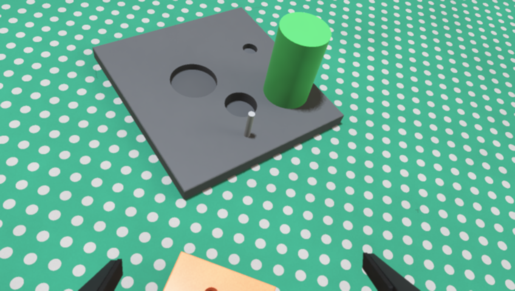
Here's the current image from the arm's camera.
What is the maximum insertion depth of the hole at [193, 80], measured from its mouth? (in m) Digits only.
0.005
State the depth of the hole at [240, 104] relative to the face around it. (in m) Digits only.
0.008
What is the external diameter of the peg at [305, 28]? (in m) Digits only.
0.032
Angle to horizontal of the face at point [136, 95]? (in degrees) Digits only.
0
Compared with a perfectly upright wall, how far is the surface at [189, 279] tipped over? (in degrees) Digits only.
90
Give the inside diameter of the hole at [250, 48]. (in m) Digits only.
0.011
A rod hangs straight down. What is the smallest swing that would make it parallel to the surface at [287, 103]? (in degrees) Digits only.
0
